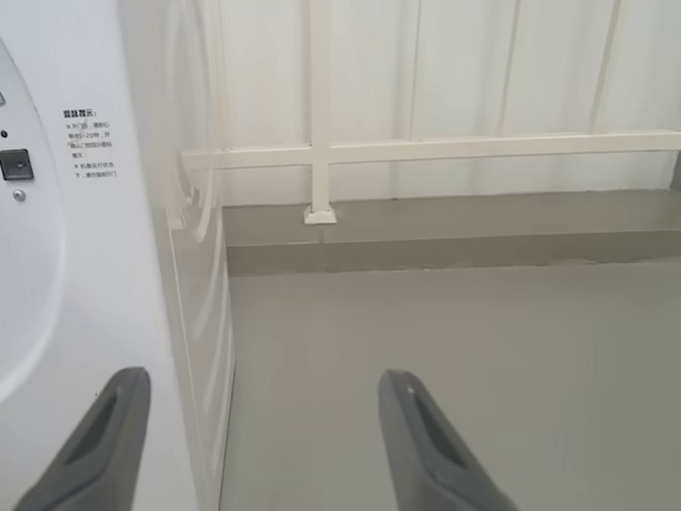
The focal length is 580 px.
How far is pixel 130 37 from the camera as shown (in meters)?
0.370

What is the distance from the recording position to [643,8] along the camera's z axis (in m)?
1.364

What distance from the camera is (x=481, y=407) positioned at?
34.25 inches

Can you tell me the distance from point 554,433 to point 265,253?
0.682 metres

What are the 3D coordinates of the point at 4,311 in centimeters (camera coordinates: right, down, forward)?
(-27.2, 4.2, 43.7)

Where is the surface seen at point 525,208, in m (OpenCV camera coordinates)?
(0.412, -0.102, 1.442)

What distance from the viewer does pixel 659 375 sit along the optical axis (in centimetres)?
95.2

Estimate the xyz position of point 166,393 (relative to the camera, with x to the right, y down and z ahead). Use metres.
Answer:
(-0.144, 0.113, 0.459)

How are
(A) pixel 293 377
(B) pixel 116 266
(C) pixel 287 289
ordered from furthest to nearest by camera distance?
(C) pixel 287 289 → (A) pixel 293 377 → (B) pixel 116 266

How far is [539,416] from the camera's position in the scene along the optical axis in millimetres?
853

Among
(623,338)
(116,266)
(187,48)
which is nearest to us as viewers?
(116,266)

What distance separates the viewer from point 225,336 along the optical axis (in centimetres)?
82.7

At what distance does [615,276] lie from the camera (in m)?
1.259

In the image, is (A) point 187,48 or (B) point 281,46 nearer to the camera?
(A) point 187,48

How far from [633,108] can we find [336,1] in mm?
694

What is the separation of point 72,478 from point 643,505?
79.5cm

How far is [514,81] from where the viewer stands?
4.376ft

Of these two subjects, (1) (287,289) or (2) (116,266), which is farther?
(1) (287,289)

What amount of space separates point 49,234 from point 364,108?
104.3 centimetres

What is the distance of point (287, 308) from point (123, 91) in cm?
80.0

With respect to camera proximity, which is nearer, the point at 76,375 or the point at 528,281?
the point at 76,375

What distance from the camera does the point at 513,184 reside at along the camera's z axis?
1536 millimetres

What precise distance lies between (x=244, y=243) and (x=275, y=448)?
1.921ft
